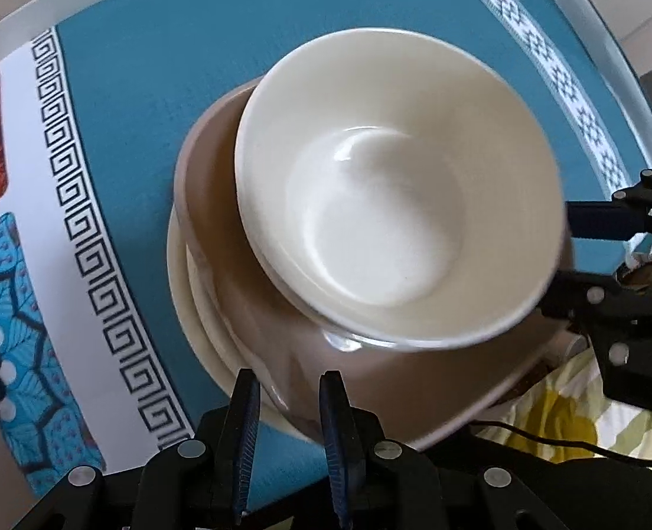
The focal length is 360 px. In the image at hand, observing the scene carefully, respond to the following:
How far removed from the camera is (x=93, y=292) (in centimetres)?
18.9

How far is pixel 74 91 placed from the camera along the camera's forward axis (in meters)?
0.20

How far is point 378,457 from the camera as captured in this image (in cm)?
7.2

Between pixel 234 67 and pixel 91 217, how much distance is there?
143 millimetres

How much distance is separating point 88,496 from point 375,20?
1.135ft

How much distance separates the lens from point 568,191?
0.903 feet

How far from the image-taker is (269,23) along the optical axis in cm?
23.9

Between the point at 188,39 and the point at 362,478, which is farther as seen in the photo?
the point at 188,39

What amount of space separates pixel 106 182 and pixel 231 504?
21.2cm

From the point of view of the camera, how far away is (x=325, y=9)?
0.829 feet

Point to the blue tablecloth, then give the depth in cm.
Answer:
(149, 104), 21.2 cm

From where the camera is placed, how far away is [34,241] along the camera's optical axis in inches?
7.24

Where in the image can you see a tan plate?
[243,305]

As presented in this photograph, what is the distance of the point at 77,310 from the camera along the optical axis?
0.18m

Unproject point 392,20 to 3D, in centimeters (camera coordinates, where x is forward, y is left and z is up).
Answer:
(26.5, -6.4, 21.6)

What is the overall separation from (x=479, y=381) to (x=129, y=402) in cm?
19.4

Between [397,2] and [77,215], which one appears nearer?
[77,215]

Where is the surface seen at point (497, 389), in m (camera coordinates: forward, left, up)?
(0.144, -0.079, -0.053)

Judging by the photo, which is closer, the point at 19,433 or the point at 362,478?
the point at 362,478
